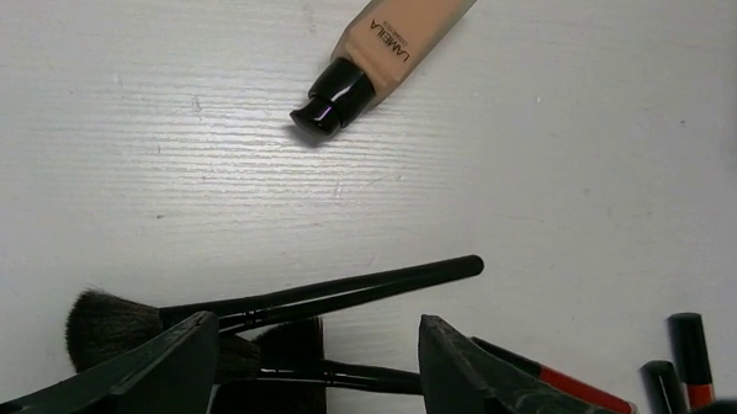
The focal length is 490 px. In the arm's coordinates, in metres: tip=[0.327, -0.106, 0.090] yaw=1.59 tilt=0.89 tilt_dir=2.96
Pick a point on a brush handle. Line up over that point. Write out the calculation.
Brush handle: pixel (242, 314)
Where the gripper would land: (287, 305)
Gap right in the image ≈ -0.020 m
Gap up in the image ≈ -0.004 m
Image right, in the arm's axes = (cos(yaw), sin(yaw)) = (cos(1.59), sin(1.59)) = (-0.019, 1.000)
Image up, in the arm's axes = (-sin(yaw), cos(yaw)) = (-1.000, -0.019)
Move = gap right * image right + gap up * image up = -0.020 * (-0.019, 1.000) + (-0.004) * (-1.000, -0.019) = (0.004, -0.020) m
Goal = tip + move = (0.327, -0.106) + (0.004, -0.020) = (0.331, -0.126) m
Distance to move = sqrt(0.004^2 + (-0.020)^2) = 0.02040 m
Lined up already (within 0.02 m)? 0.02040 >= 0.02, so no
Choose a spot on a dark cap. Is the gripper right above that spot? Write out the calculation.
Dark cap: pixel (340, 93)
Where the gripper would land: (287, 305)
Gap right in the image ≈ 0.020 m
Gap up in the image ≈ 0.089 m
Image right, in the arm's axes = (cos(yaw), sin(yaw)) = (cos(1.59), sin(1.59)) = (-0.019, 1.000)
Image up, in the arm's axes = (-sin(yaw), cos(yaw)) = (-1.000, -0.019)
Move = gap right * image right + gap up * image up = 0.020 * (-0.019, 1.000) + 0.089 * (-1.000, -0.019) = (-0.089, 0.018) m
Goal = tip + move = (0.327, -0.106) + (-0.089, 0.018) = (0.238, -0.088) m
Distance to move = sqrt((-0.089)^2 + 0.018^2) = 0.091 m
Lined up (within 0.02 m)? 0.091 >= 0.02, so no
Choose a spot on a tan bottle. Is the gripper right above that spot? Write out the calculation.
Tan bottle: pixel (414, 10)
Where the gripper would land: (287, 305)
Gap right in the image ≈ 0.048 m
Gap up in the image ≈ 0.122 m
Image right, in the arm's axes = (cos(yaw), sin(yaw)) = (cos(1.59), sin(1.59)) = (-0.019, 1.000)
Image up, in the arm's axes = (-sin(yaw), cos(yaw)) = (-1.000, -0.019)
Move = gap right * image right + gap up * image up = 0.048 * (-0.019, 1.000) + 0.122 * (-1.000, -0.019) = (-0.123, 0.046) m
Goal = tip + move = (0.327, -0.106) + (-0.123, 0.046) = (0.204, -0.060) m
Distance to move = sqrt((-0.123)^2 + 0.046^2) = 0.131 m
Lined up (within 0.02 m)? 0.131 >= 0.02, so no
